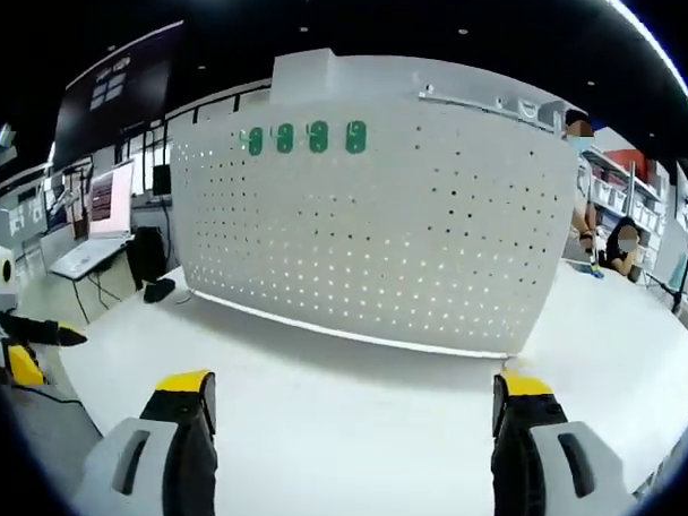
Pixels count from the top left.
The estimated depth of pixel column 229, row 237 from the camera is 38.9 centimeters.
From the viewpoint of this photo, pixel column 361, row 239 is 32.5 centimeters away.
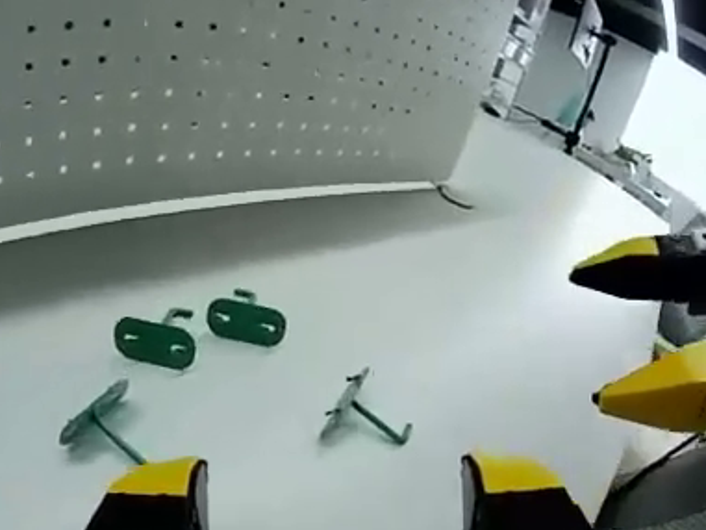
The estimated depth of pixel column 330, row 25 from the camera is 28.4 centimeters.
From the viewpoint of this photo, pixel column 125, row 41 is 19.5 centimeters away.
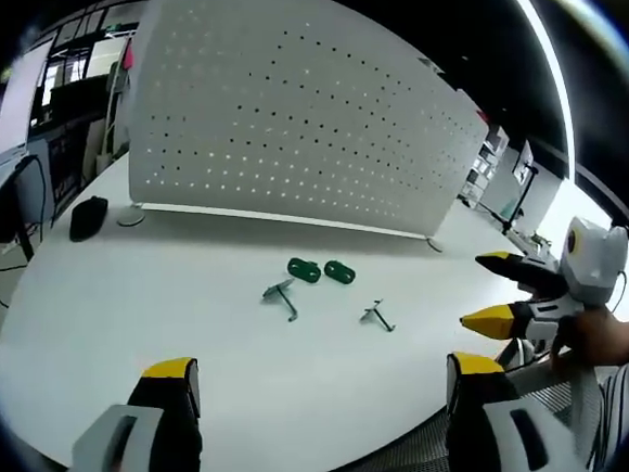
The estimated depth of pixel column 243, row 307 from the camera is 23.1 centimeters.
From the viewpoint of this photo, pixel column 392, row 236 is 51.9 centimeters away.
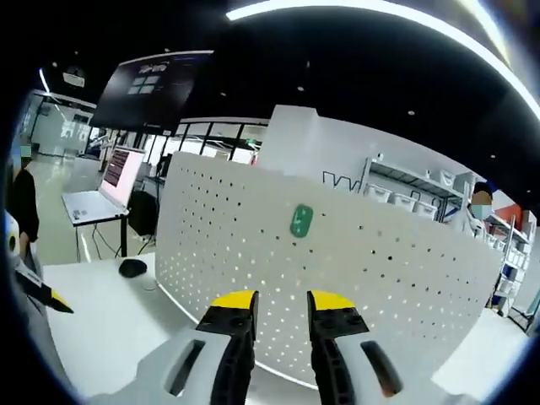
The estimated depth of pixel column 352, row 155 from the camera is 250.9 centimeters.
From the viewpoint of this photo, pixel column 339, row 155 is 257.6 centimeters away.
